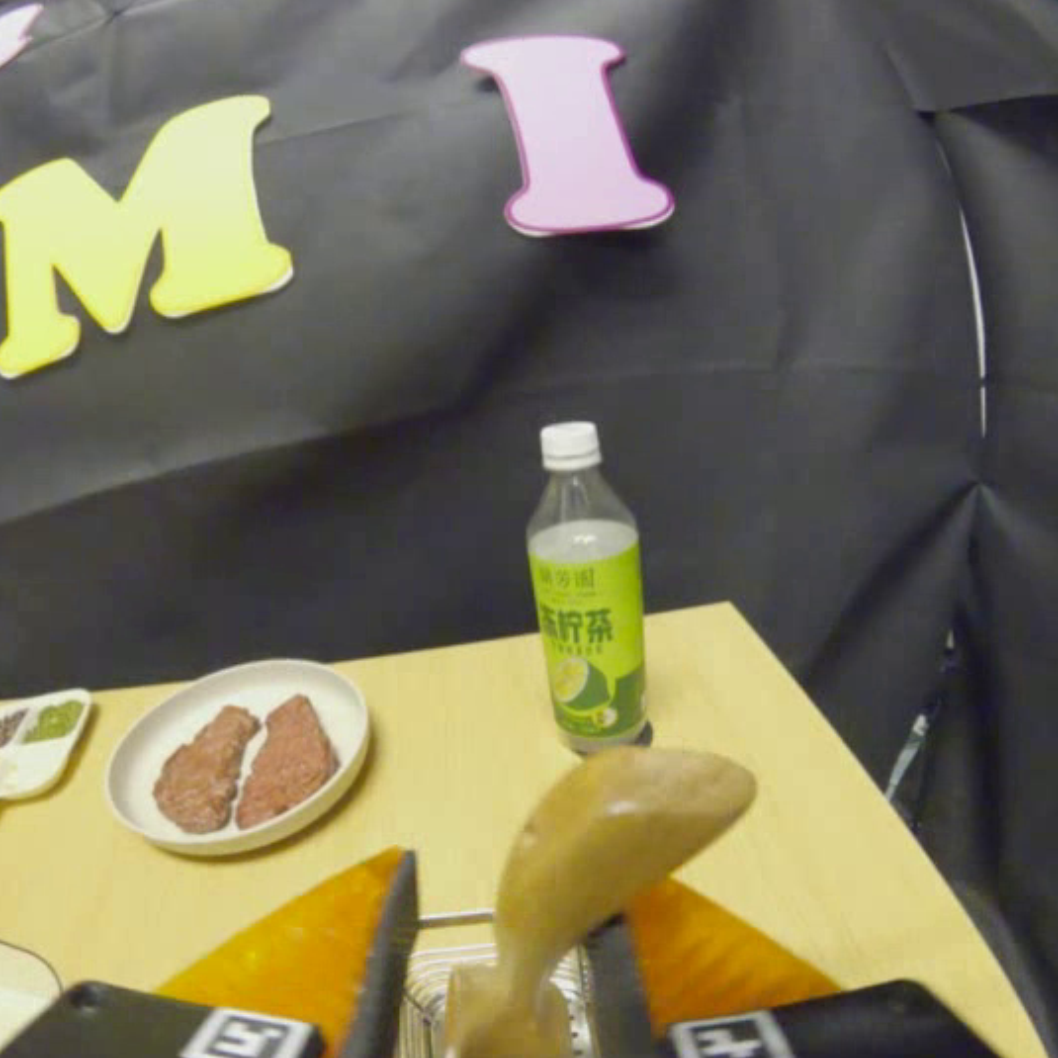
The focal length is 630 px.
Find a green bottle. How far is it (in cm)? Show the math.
Pixel: (584, 542)
Edges: (535, 590), (639, 582)
Size in the image = sqrt((639 - 535)^2 + (590 - 582)^2) = 104 px
Real size: about 5.6 cm
Depth = focal length * real size / size in the image = 630 * 5.6 / 104 = 33.9 cm
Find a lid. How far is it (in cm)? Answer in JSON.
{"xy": [566, 440], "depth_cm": 31.2}
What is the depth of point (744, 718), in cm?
38.2
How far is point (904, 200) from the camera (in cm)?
45.6
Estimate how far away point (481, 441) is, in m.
0.612
